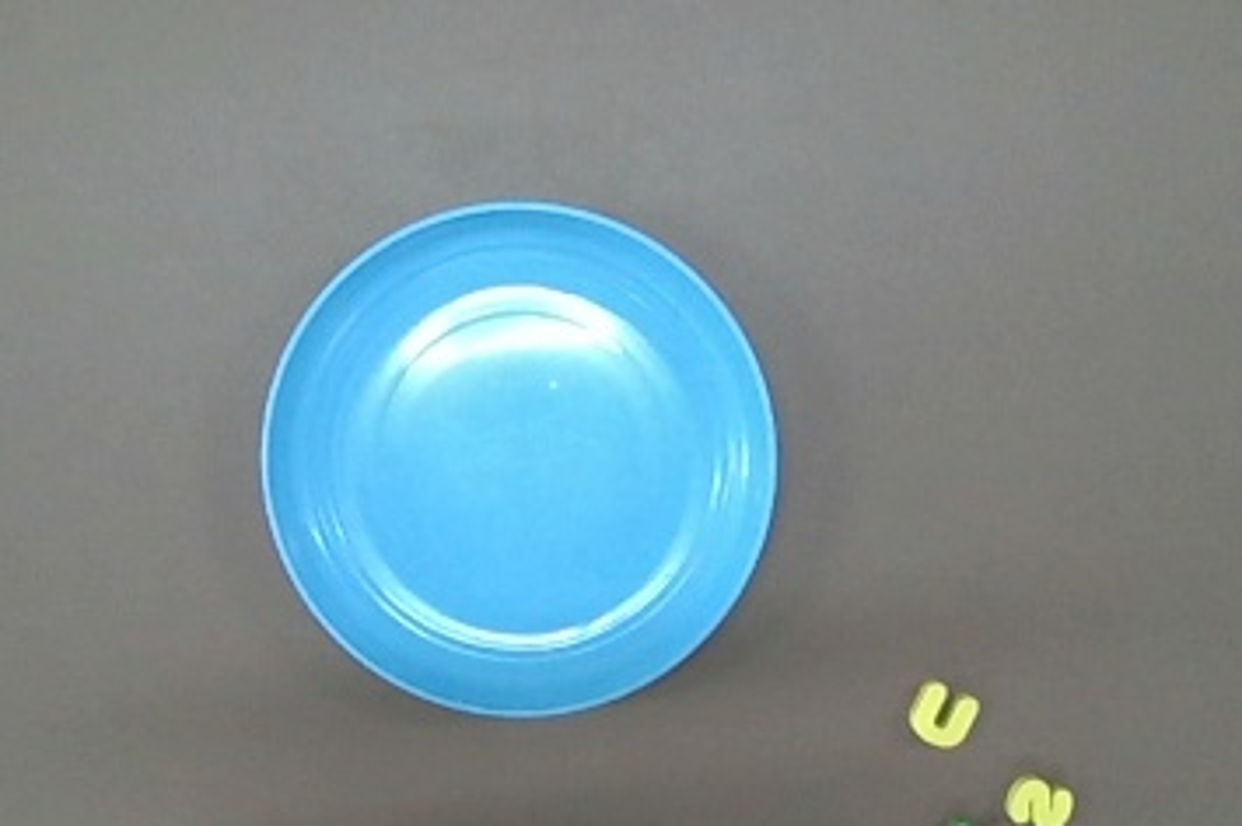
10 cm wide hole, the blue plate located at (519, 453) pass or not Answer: No.
